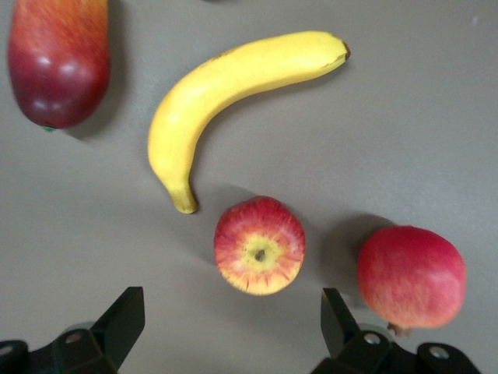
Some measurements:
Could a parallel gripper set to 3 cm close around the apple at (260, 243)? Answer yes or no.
no
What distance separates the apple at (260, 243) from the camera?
Its depth is about 21.2 cm.
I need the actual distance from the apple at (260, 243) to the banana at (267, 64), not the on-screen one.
About 13.2 cm apart.
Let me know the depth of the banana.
It's about 22.4 cm away.
